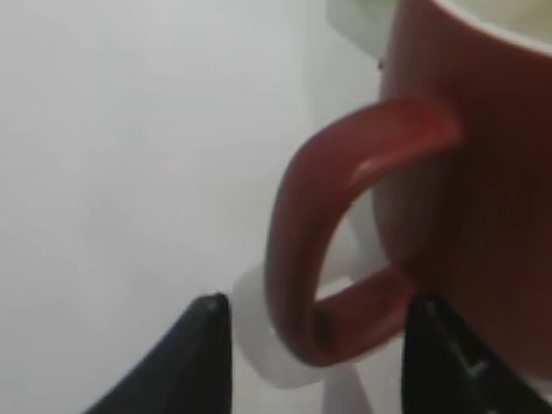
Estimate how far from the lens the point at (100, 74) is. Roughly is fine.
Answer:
Approximately 26 cm.
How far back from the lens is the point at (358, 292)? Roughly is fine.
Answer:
Approximately 16 cm.
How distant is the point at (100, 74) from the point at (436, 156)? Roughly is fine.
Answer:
Approximately 17 cm.
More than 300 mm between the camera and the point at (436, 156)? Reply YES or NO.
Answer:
NO.
